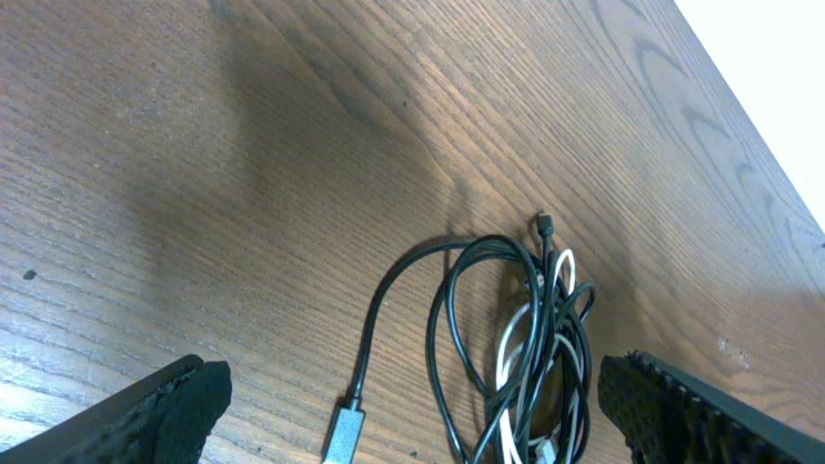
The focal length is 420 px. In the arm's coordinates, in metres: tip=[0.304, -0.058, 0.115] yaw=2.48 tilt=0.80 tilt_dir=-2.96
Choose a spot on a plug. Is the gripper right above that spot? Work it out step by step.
Plug: pixel (348, 423)
Spot straight below the gripper: (264, 324)
Gap right in the picture: about 0.044 m
Gap up in the picture: about -0.051 m
Picture right, in the arm's axes = (cos(yaw), sin(yaw)) = (cos(2.48), sin(2.48)) = (-0.789, 0.614)
Picture up, in the arm's axes = (-sin(yaw), cos(yaw)) = (-0.614, -0.789)
Move = gap right * picture right + gap up * picture up = 0.044 * (-0.789, 0.614) + (-0.051) * (-0.614, -0.789) = (-0.003, 0.067) m
Goal = tip + move = (0.304, -0.058) + (-0.003, 0.067) = (0.301, 0.009) m
Distance to move = sqrt((-0.003)^2 + 0.067^2) = 0.067 m
Lined up (within 0.02 m)? 0.067 >= 0.02, so no
